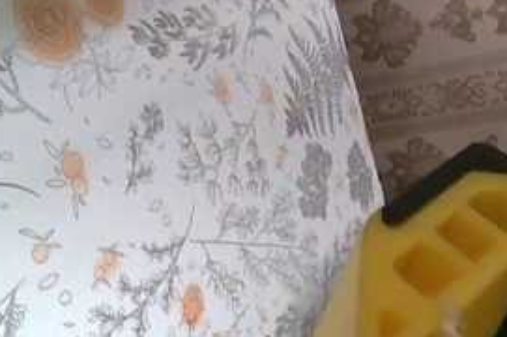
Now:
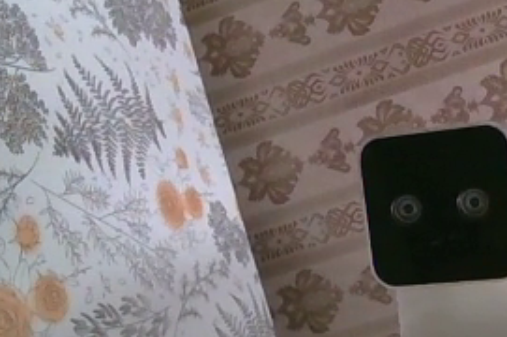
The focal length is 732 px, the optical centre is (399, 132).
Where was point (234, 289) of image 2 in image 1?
[308, 11]
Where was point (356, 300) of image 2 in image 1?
[436, 36]
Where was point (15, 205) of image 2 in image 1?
out of view
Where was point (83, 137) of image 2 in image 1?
out of view
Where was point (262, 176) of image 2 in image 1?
out of view
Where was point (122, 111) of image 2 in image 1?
out of view
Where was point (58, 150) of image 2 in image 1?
out of view
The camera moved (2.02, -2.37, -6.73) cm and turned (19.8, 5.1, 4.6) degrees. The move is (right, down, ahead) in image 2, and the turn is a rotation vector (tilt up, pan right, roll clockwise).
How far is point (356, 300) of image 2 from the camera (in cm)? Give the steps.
Match in image 1: (436, 36)
Lens distortion: small
Corrected for the turn = (436, 36) rotated by (-19.8, -5.1, -4.6) degrees = (373, 292)
Parallax in x = 373 - 356 = 17 px
Pixels from centre = 373 - 399 = -26 px
Depth = (focal length × move right - pixels from centre × move ahead) / parallax = (732 × 2.02 - (-26) × (-6.73)) / 17 = (1478.64 - 174.98) / 17 = 1303.66 / 17 = 76.7 cm
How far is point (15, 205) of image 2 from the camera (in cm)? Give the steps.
Match in image 1: out of view, so can't triangulate
Depth ≈ 40.8 cm
